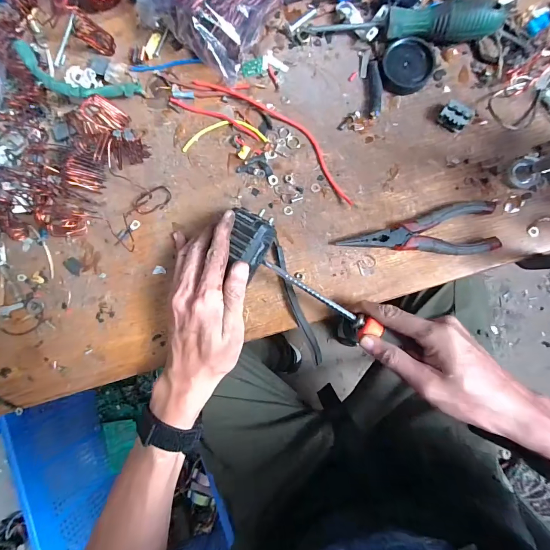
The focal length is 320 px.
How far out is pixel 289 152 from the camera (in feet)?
1.138

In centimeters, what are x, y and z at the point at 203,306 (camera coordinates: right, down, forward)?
(-6.3, 2.7, 28.0)

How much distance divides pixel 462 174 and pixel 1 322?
1.745 feet

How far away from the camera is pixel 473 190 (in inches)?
13.00

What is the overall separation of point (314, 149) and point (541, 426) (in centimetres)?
32.1

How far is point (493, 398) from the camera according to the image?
259mm

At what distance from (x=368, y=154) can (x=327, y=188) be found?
0.057m

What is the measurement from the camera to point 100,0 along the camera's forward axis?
1.182ft

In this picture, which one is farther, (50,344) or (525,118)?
(50,344)

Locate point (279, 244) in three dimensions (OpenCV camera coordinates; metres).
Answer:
(0.004, -0.032, 0.340)

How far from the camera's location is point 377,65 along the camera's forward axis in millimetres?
330

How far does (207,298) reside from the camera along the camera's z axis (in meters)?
0.282

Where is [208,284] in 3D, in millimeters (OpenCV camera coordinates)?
(-60, 9, 286)

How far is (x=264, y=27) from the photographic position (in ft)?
1.154

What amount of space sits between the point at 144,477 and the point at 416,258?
339mm

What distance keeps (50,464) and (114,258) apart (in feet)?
2.464

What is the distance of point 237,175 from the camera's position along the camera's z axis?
0.350m

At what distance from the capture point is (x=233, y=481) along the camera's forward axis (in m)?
0.459

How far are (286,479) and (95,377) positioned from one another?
0.992 feet
